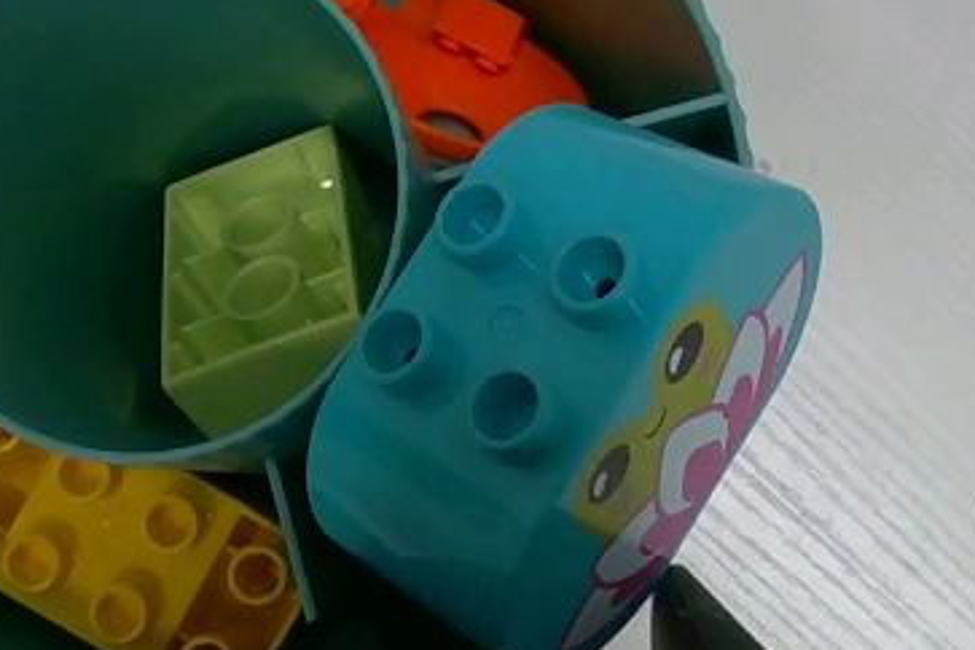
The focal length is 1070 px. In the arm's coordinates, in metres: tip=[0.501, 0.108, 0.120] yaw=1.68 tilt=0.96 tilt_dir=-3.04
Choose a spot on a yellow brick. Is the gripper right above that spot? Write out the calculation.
Yellow brick: pixel (108, 554)
Going straight down, the gripper lands at: (529, 593)
Offset right in the image ≈ -0.065 m
Offset up in the image ≈ 0.006 m
Image right, in the arm's axes = (cos(yaw), sin(yaw)) = (cos(1.68), sin(1.68)) = (-0.109, 0.994)
Image up, in the arm's axes = (-sin(yaw), cos(yaw)) = (-0.994, -0.109)
Move = offset right · image right + offset up · image up = -0.065 · (-0.109, 0.994) + 0.006 · (-0.994, -0.109) = (0.001, -0.065) m
Goal = tip + move = (0.501, 0.108) + (0.001, -0.065) = (0.502, 0.043) m
Length of the move = √(0.001² + (-0.065)²) = 0.065 m
Lined up (within 0.02 m)? 0.065 ≥ 0.02, so no
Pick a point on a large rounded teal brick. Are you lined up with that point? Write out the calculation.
Large rounded teal brick: pixel (562, 380)
Going straight down, the gripper lands at: (529, 593)
Offset right in the image ≈ 0.005 m
Offset up in the image ≈ 0.024 m
Image right, in the arm's axes = (cos(yaw), sin(yaw)) = (cos(1.68), sin(1.68)) = (-0.109, 0.994)
Image up, in the arm's axes = (-sin(yaw), cos(yaw)) = (-0.994, -0.109)
Move = offset right · image right + offset up · image up = 0.005 · (-0.109, 0.994) + 0.024 · (-0.994, -0.109) = (-0.024, 0.002) m
Goal = tip + move = (0.501, 0.108) + (-0.024, 0.002) = (0.477, 0.110) m
Length of the move = √((-0.024)² + 0.002²) = 0.024 m
Lined up (within 0.02 m)? 0.024 ≥ 0.02, so no
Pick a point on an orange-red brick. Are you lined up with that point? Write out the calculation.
Orange-red brick: pixel (457, 60)
Going straight down, the gripper lands at: (529, 593)
Offset right in the image ≈ -0.012 m
Offset up in the image ≈ 0.091 m
Image right, in the arm's axes = (cos(yaw), sin(yaw)) = (cos(1.68), sin(1.68)) = (-0.109, 0.994)
Image up, in the arm's axes = (-sin(yaw), cos(yaw)) = (-0.994, -0.109)
Move = offset right · image right + offset up · image up = -0.012 · (-0.109, 0.994) + 0.091 · (-0.994, -0.109) = (-0.089, -0.022) m
Goal = tip + move = (0.501, 0.108) + (-0.089, -0.022) = (0.412, 0.086) m
Length of the move = √((-0.089)² + (-0.022)²) = 0.092 m
Lined up (within 0.02 m)? 0.092 ≥ 0.02, so no
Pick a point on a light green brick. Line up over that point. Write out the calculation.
Light green brick: pixel (261, 275)
Going straight down, the gripper lands at: (529, 593)
Offset right in the image ≈ -0.038 m
Offset up in the image ≈ 0.046 m
Image right, in the arm's axes = (cos(yaw), sin(yaw)) = (cos(1.68), sin(1.68)) = (-0.109, 0.994)
Image up, in the arm's axes = (-sin(yaw), cos(yaw)) = (-0.994, -0.109)
Move = offset right · image right + offset up · image up = -0.038 · (-0.109, 0.994) + 0.046 · (-0.994, -0.109) = (-0.042, -0.043) m
Goal = tip + move = (0.501, 0.108) + (-0.042, -0.043) = (0.459, 0.065) m
Length of the move = √((-0.042)² + (-0.043)²) = 0.060 m
Already lined up (within 0.02 m)? 0.060 ≥ 0.02, so no
